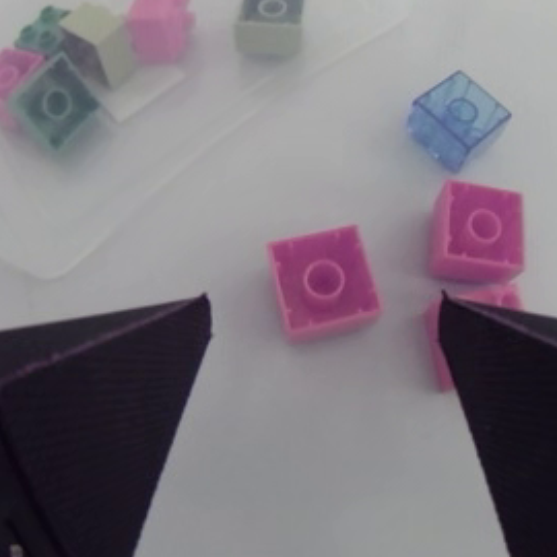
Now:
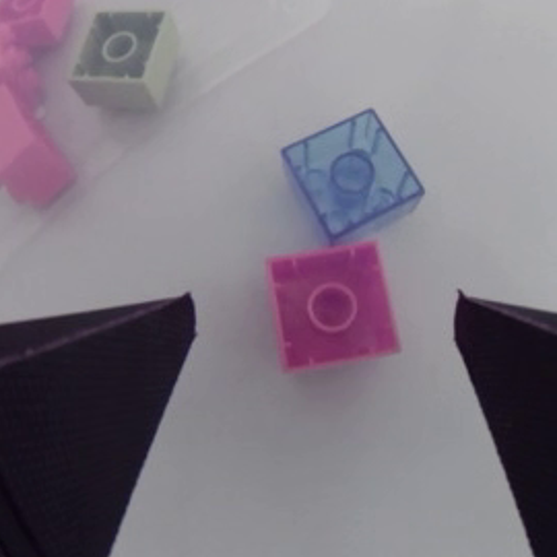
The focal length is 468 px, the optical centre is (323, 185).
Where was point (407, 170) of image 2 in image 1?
[496, 104]
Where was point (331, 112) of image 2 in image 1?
[425, 78]
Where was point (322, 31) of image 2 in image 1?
[406, 28]
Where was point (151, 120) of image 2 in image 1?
[290, 80]
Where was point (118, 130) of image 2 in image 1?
[263, 86]
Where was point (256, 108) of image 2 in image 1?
[371, 74]
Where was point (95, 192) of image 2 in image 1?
[250, 129]
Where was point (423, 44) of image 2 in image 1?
[476, 38]
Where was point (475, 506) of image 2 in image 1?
out of view
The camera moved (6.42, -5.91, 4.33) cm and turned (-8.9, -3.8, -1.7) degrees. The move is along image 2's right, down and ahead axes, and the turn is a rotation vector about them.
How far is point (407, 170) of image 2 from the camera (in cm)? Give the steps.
In image 1: (496, 104)
Lens distortion: too large to triangulate
Depth ≈ 13.5 cm
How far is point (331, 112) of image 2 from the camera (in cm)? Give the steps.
In image 1: (425, 78)
Lens distortion: small
With the camera's turn undone = (425, 78) rotated by (8.9, 3.8, 1.7) degrees = (469, -1)
Parallax in x = 469 - 331 = 138 px
Pixels from centre = 469 - 323 = 146 px
Depth = (focal length × move right - pixels from centre × move ahead) / parallax = (468 × 6.42 - 146 × 4.33) / 138 = (3004.56 - 632.18) / 138 = 2372.38 / 138 = 17.2 cm
